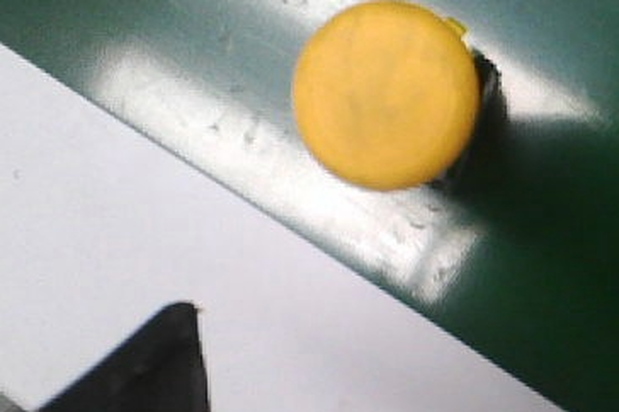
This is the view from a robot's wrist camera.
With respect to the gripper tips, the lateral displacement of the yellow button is 1.1 centimetres left.
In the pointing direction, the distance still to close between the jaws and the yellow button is 5.1 centimetres.
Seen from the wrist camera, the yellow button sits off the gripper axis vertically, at 2.5 centimetres up.
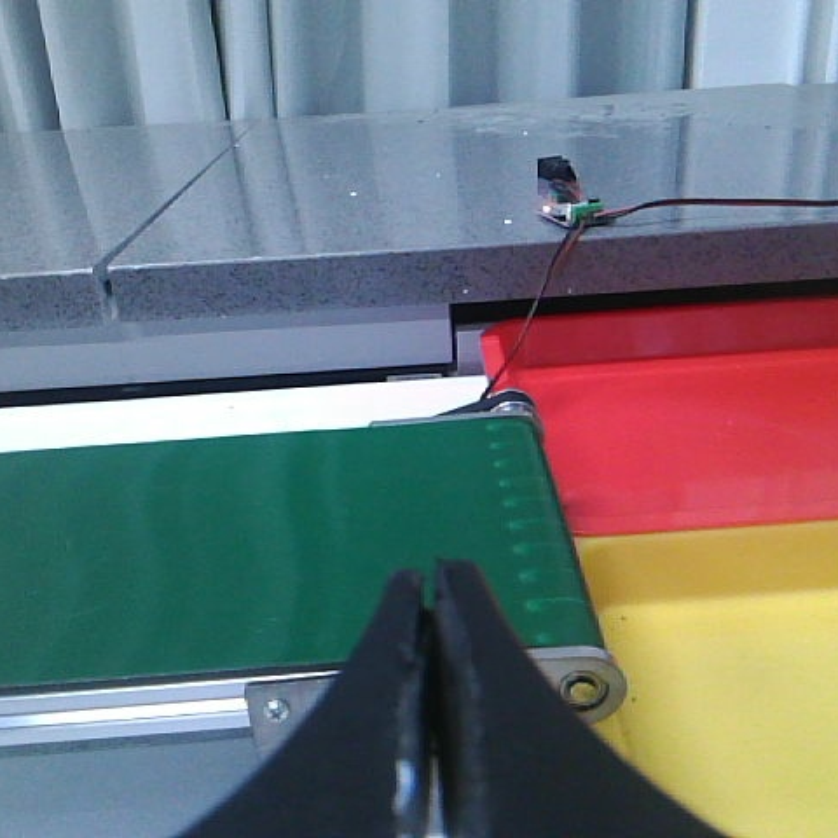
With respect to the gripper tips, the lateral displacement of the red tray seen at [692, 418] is 15.7 centimetres right.
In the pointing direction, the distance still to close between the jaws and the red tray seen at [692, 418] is 39.0 centimetres.
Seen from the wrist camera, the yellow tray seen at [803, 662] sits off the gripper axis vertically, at 14.6 centimetres down.
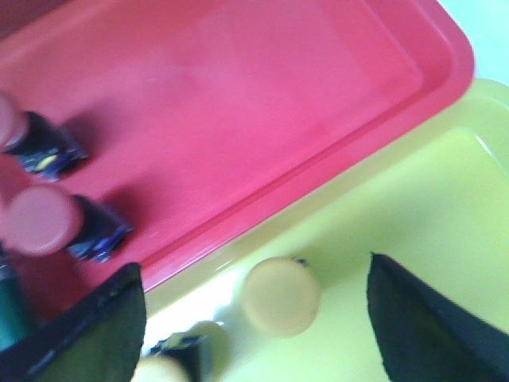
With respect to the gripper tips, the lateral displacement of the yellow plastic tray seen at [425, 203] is 11.1 centimetres right.
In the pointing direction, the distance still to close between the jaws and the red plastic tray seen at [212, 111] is 19.0 centimetres.
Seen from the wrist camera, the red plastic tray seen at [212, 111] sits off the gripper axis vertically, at 1.9 centimetres up.
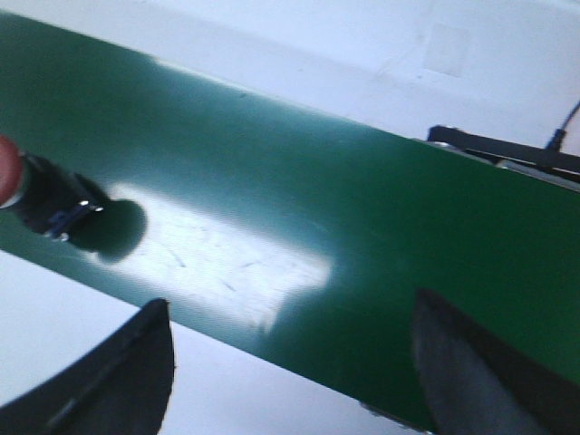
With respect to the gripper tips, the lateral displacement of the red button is 13.2 centimetres left.
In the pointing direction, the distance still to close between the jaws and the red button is 10.7 centimetres.
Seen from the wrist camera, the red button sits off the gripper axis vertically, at 1.6 centimetres up.
